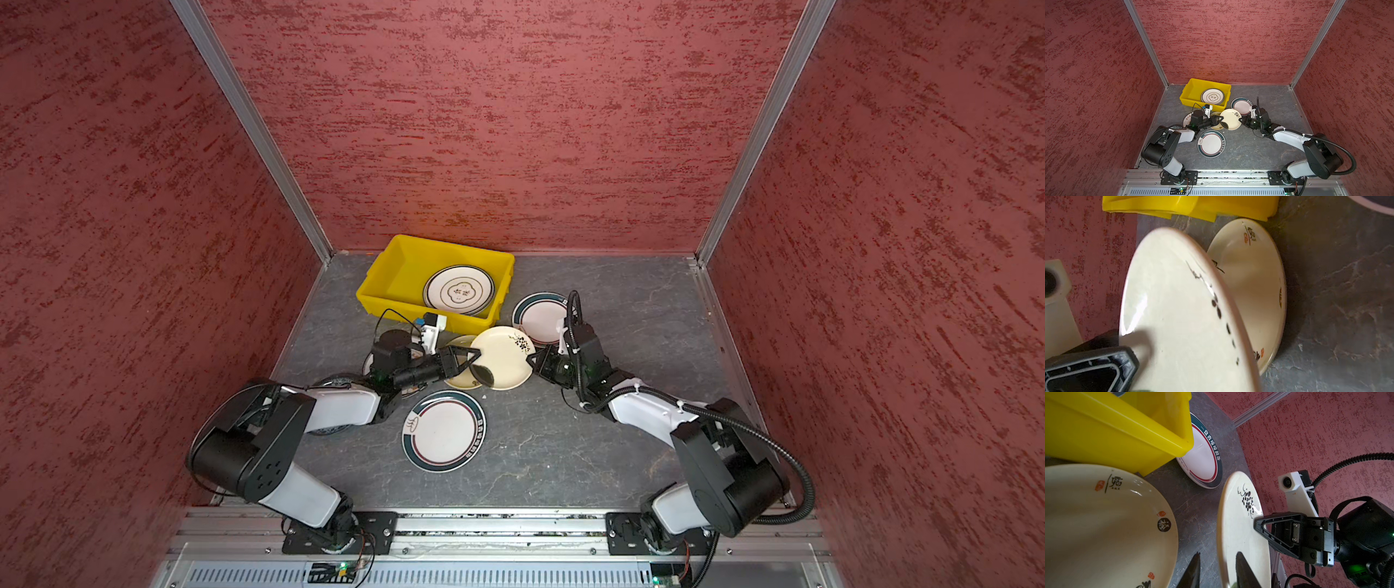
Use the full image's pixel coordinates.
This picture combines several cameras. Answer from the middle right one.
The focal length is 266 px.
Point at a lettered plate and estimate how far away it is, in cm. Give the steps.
Pixel: (1250, 278)
Edge pixels: (1229, 222), (1281, 339)
Span in pixels = sqrt((1281 - 1229)**2 + (339 - 222)**2) = 128 px
Physical span ~ 12.7 cm
Distance from the camera = focal length * physical span / span in pixels = 266 * 12.7 / 128 = 26.4 cm
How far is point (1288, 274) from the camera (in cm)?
23.2
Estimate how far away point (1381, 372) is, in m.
0.164
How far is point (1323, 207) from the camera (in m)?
0.209
